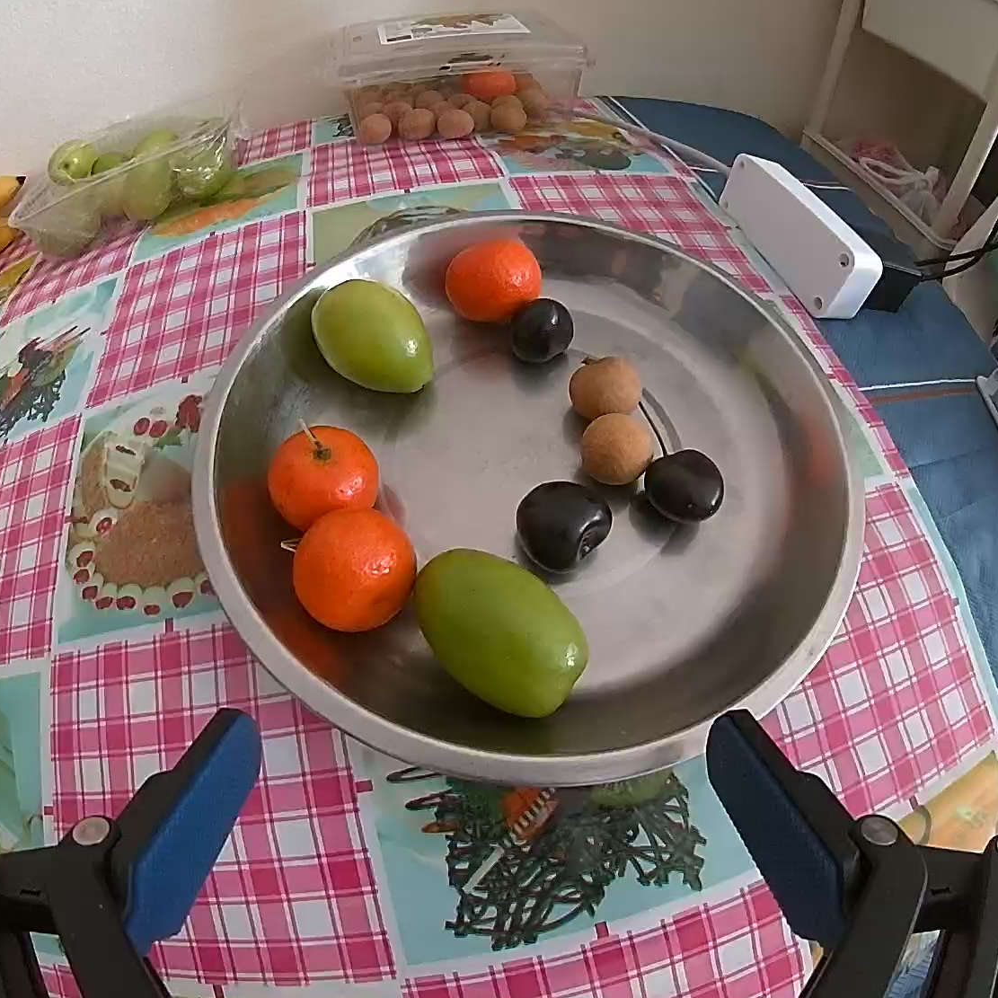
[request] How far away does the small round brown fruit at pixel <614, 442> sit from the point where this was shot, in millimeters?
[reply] 181 mm
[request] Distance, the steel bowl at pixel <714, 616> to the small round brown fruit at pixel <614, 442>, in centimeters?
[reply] 6.8 cm
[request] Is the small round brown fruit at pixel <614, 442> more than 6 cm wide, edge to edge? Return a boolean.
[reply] False
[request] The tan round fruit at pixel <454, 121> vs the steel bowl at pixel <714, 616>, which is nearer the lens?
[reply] The steel bowl
